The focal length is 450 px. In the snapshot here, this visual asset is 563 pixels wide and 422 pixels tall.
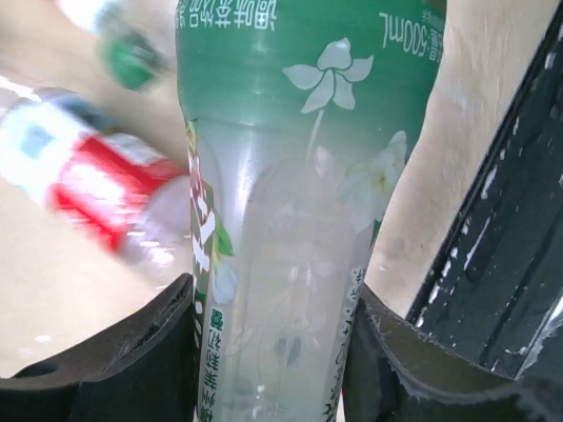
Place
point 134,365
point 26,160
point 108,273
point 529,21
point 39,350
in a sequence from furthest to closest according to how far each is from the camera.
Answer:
point 39,350
point 108,273
point 26,160
point 529,21
point 134,365

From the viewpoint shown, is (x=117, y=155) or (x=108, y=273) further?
(x=108, y=273)

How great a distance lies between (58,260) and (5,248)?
4.7 centimetres

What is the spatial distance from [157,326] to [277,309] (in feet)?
0.083

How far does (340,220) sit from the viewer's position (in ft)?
0.299

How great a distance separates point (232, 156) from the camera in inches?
3.38

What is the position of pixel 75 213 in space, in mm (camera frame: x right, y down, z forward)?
(-110, 1, 244)

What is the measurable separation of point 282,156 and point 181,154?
0.214m

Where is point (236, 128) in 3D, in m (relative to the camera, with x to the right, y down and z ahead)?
(-0.008, -0.015, 0.084)

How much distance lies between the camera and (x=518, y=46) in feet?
0.741

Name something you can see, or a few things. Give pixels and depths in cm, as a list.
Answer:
- green label (296, 160): 8.5 cm

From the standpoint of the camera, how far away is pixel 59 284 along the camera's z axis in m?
0.334

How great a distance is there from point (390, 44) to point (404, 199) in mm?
185

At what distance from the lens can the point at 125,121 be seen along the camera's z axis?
295 mm

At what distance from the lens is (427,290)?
0.857 ft

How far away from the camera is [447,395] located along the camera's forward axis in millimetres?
40

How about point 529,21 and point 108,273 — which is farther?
point 108,273

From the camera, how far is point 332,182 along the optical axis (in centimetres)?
8.8
